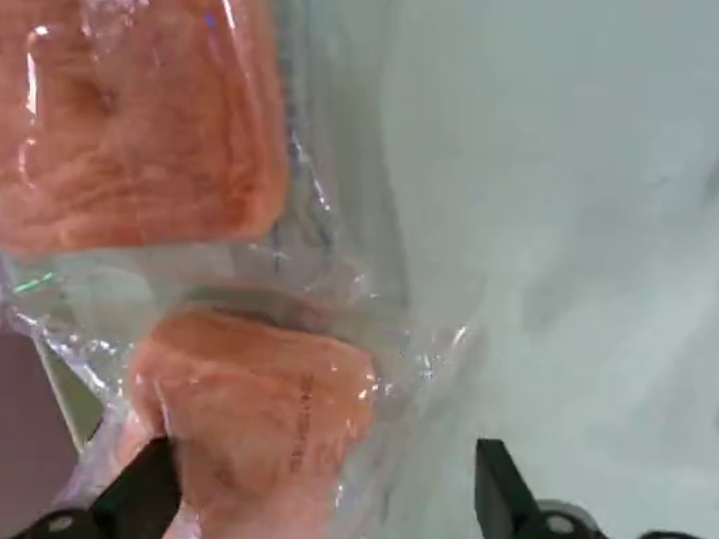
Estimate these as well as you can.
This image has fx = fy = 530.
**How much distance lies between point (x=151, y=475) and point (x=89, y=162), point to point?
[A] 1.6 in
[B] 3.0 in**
B

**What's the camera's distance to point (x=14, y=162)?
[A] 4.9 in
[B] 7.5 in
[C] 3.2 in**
A

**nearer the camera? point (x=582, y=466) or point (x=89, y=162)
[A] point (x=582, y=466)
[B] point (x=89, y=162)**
B

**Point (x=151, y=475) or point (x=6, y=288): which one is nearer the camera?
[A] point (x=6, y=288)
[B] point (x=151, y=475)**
B

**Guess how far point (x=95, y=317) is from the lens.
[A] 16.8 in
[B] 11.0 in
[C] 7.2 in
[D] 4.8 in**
C

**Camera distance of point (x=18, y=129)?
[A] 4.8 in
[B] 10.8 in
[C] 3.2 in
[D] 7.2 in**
A

